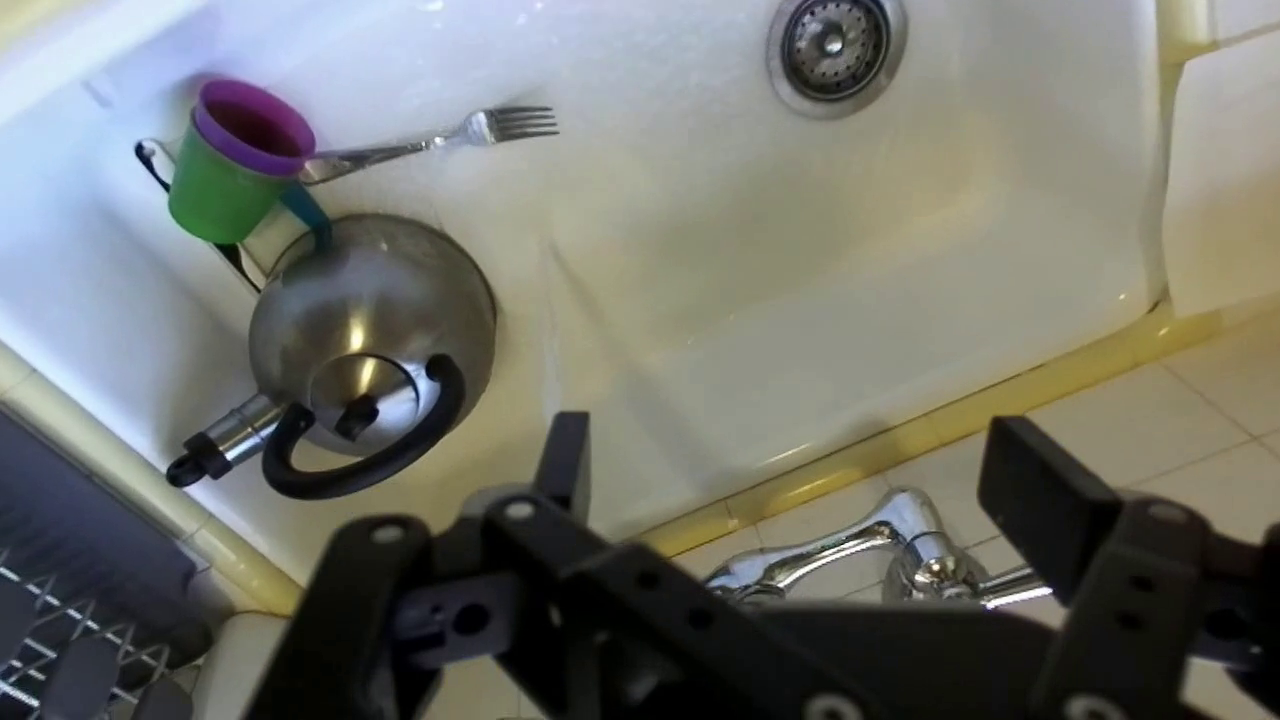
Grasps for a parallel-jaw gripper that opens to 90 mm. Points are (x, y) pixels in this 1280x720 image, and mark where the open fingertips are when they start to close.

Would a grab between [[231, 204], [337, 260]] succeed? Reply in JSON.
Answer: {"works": false, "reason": "finger_hits_object"}

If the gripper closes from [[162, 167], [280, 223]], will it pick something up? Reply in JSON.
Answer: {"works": true}

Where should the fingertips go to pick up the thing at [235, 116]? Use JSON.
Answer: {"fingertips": [[182, 122], [308, 182]]}

